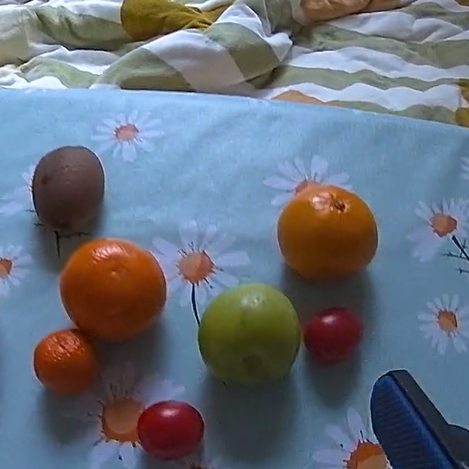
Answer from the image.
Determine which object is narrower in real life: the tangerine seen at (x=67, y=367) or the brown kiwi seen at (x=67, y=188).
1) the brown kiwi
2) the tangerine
2
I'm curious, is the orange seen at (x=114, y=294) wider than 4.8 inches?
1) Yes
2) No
2
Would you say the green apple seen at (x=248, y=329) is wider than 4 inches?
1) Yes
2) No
2
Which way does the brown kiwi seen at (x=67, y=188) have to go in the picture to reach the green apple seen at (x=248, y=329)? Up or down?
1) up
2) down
2
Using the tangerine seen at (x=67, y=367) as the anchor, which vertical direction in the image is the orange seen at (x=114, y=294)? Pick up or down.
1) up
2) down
1
